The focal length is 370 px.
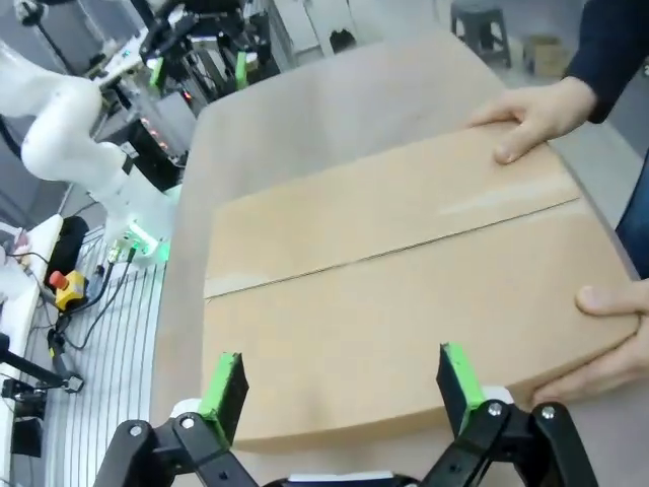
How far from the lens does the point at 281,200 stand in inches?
14.15

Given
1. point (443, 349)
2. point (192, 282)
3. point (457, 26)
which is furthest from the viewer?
point (457, 26)

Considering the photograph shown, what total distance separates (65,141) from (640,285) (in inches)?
29.86

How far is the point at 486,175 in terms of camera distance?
298 millimetres

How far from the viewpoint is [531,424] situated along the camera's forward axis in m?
0.096

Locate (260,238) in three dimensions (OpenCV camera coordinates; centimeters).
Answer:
(-6.1, -1.1, 33.8)

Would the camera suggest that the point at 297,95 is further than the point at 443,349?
Yes

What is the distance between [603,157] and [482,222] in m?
1.659

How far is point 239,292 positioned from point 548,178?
0.288 m

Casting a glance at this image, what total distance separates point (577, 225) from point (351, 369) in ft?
0.685

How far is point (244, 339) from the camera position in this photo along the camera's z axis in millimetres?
285

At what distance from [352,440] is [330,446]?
1.34 inches

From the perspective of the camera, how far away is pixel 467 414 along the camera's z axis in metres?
0.109

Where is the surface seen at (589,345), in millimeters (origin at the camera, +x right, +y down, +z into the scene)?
(178, 64, 197)

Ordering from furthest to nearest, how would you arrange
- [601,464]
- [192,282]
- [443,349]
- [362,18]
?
[362,18]
[192,282]
[601,464]
[443,349]

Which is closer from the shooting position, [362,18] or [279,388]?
[279,388]

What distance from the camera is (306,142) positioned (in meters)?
0.569

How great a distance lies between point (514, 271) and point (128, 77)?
2178 millimetres

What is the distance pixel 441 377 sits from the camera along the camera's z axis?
142mm

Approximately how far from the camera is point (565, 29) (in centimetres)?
171.3

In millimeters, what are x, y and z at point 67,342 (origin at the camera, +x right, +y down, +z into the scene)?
(-614, 217, 706)

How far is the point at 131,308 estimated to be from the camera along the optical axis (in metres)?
0.690
